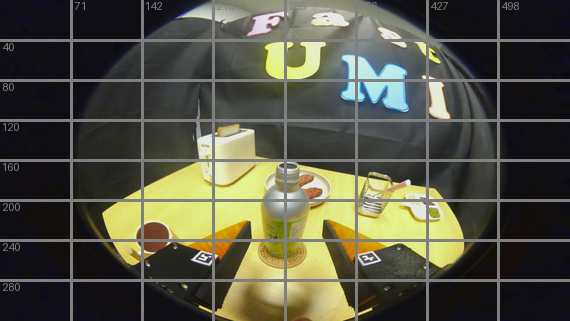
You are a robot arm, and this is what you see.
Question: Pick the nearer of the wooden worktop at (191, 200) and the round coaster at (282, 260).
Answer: The round coaster.

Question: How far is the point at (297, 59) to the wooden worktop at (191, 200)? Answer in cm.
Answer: Approximately 79.5 centimetres.

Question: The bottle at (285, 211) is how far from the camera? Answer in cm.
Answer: Approximately 14.6 centimetres.

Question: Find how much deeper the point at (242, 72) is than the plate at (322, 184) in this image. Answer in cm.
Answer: Approximately 18.9 centimetres.

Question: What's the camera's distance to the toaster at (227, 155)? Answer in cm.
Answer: Approximately 42.5 centimetres.

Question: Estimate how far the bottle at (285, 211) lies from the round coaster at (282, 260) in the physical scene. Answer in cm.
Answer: Approximately 15.2 centimetres.

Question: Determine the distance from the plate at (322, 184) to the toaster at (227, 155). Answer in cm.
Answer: Approximately 31.0 centimetres.

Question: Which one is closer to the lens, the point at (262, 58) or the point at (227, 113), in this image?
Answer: The point at (262, 58).

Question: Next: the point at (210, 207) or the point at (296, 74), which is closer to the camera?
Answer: The point at (210, 207).

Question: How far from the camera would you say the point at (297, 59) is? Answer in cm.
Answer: Approximately 51.2 centimetres.

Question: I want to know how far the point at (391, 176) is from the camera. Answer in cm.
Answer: Approximately 55.6 centimetres.

